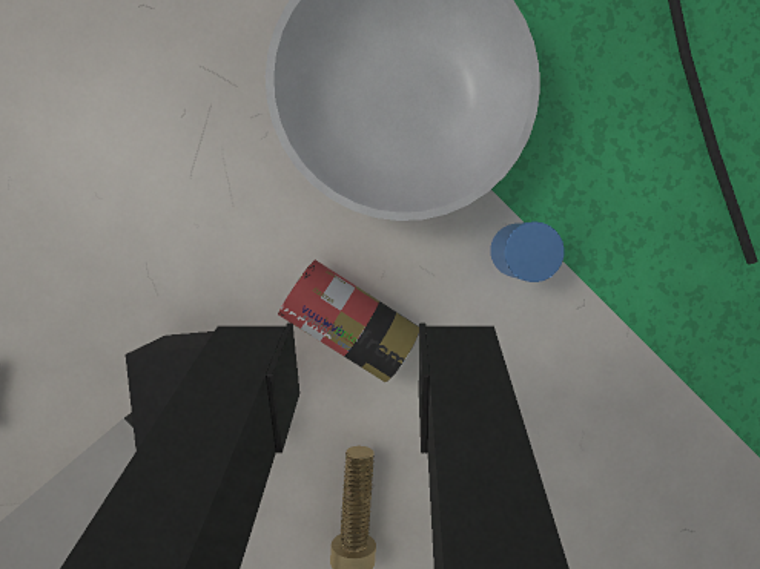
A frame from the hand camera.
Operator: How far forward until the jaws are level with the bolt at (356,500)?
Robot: Roughly 5.8 cm ahead of the tips.
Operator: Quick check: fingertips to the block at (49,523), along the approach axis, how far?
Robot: 4.2 cm or so.
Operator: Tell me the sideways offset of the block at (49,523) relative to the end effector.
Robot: Looks like 12.0 cm to the left.
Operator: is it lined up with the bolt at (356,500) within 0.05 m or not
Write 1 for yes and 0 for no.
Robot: 0
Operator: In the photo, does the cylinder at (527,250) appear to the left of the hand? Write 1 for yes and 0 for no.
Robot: 0
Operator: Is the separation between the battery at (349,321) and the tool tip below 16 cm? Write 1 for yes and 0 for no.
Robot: 1
